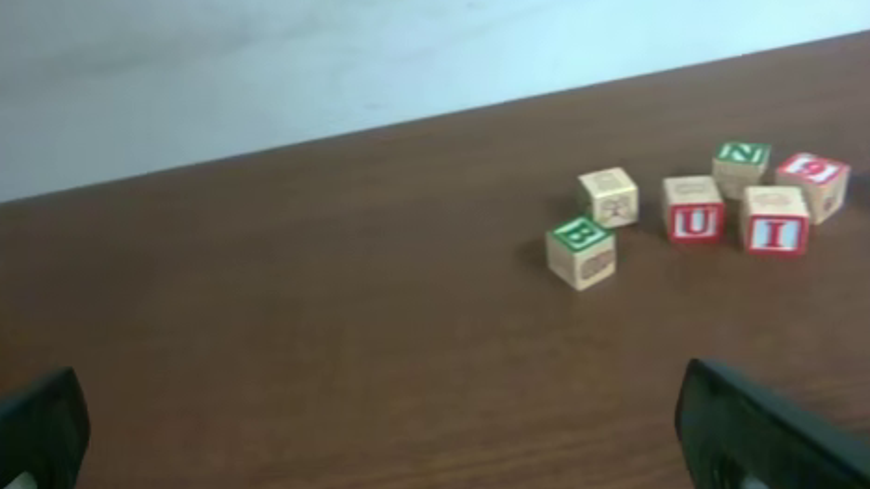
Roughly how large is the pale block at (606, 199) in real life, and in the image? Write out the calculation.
Actual span ~ 3.5 cm
Endpoints: (583, 204), (636, 193)
Span in pixels = sqrt((636 - 583)**2 + (204 - 193)**2) = 54 px
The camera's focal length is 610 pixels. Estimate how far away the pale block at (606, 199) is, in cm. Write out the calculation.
Depth = focal length * actual span / span in pixels = 610 * 3.5 / 54 = 39.5 cm
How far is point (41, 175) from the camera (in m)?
0.666
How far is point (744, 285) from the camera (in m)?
0.351
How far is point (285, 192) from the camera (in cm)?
56.5
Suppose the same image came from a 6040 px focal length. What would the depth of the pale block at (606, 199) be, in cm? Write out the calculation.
Depth = focal length * actual span / span in pixels = 6040 * 3.5 / 54 = 391.5 cm
